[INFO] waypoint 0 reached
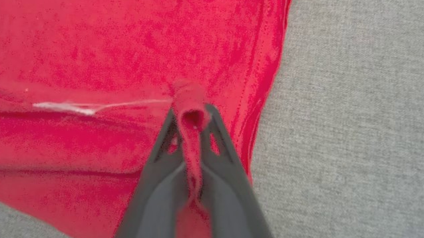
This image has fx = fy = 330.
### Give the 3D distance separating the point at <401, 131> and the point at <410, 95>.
0.021 m

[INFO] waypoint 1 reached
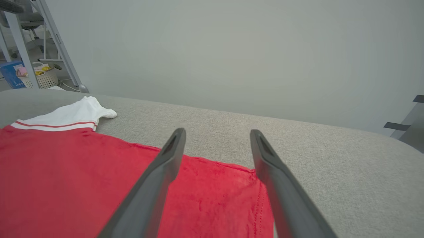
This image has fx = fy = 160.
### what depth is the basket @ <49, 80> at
1.197 m

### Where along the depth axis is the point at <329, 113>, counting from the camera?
0.473 m

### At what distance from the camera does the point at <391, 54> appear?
0.352 m

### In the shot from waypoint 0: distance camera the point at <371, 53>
0.181 m

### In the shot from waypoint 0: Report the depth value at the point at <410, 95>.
0.171 m

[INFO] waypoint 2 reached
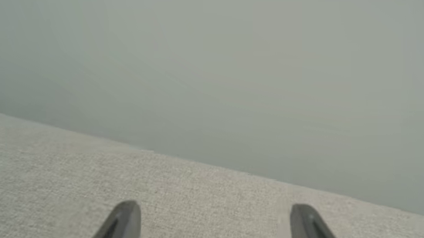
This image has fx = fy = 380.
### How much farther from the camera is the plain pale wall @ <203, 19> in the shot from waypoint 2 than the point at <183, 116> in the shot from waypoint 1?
0.127 m

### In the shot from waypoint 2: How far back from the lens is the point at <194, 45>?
0.470 m

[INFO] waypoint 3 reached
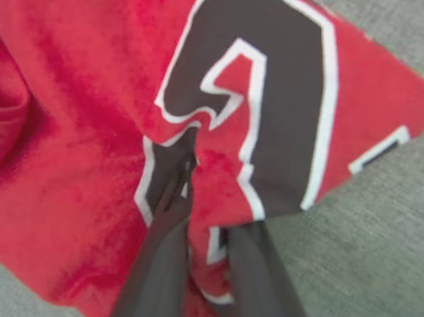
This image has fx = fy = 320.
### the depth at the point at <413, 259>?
0.099 m

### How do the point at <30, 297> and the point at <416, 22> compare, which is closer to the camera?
The point at <416, 22>

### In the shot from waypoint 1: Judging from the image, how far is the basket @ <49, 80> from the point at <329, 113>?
1.765 m

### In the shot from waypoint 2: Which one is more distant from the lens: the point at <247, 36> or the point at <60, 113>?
The point at <60, 113>

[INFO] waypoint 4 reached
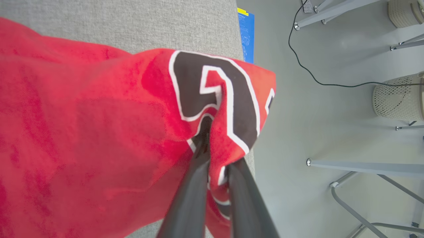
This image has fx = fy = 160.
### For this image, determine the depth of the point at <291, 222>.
0.824 m

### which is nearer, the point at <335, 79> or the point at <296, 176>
The point at <296, 176>

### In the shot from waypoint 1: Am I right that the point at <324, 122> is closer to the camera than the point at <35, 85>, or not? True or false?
True

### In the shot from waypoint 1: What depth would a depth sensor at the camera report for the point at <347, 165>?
0.229 m

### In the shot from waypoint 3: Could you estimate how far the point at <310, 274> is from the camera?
0.108 m

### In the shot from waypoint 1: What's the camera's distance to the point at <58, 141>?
0.250 m

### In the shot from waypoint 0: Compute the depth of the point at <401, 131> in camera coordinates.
0.165 m

